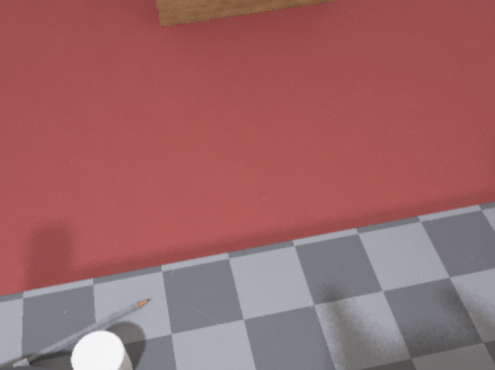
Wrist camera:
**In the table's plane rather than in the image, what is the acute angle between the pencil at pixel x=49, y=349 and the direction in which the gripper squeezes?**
30 deg

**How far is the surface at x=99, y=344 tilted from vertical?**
90 deg

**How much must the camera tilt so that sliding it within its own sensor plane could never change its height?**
39 deg

